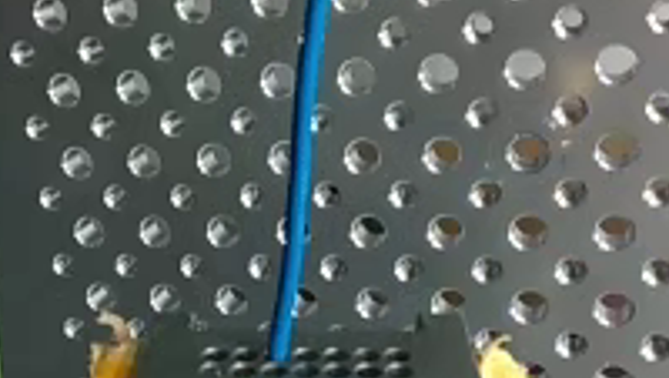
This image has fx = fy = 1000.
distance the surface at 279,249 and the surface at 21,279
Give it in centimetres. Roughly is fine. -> Approximately 8 centimetres
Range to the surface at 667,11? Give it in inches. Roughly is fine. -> Approximately 9 inches
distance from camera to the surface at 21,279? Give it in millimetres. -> Approximately 290 millimetres
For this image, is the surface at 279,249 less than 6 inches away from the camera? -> Nope
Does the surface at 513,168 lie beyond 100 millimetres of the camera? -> Yep
